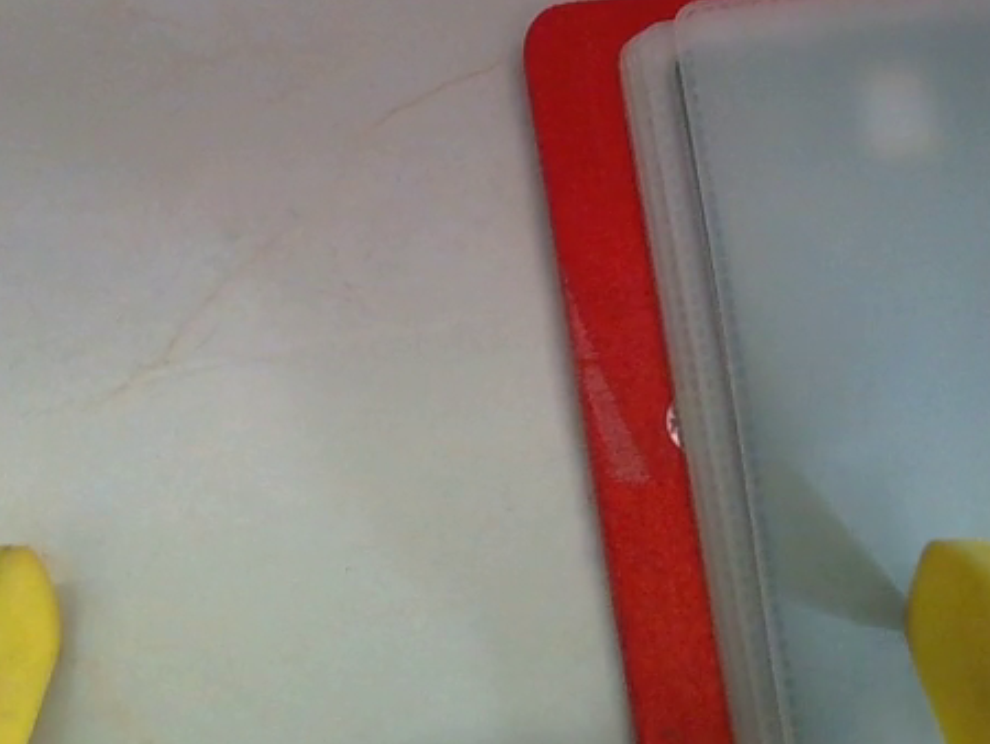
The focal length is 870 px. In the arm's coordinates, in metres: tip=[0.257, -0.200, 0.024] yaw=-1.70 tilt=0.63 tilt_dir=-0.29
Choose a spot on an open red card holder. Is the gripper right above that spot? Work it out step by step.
Open red card holder: at (608, 403)
Going straight down, the gripper lands at: (470, 573)
Gap right in the picture ≈ 0.017 m
Gap up in the picture ≈ 0.019 m
Picture right, in the arm's axes = (cos(yaw), sin(yaw)) = (cos(-1.70), sin(-1.70)) = (-0.129, -0.992)
Picture up, in the arm's axes = (-sin(yaw), cos(yaw)) = (0.992, -0.129)
Move = gap right × picture right + gap up × picture up = 0.017 × (-0.129, -0.992) + 0.019 × (0.992, -0.129) = (0.017, -0.019) m
Target = tip + move = (0.257, -0.200) + (0.017, -0.019) = (0.274, -0.219) m
Length of the move = √(0.017² + (-0.019)²) = 0.025 m
Lined up (within 0.02 m)? 0.025 ≥ 0.02, so no
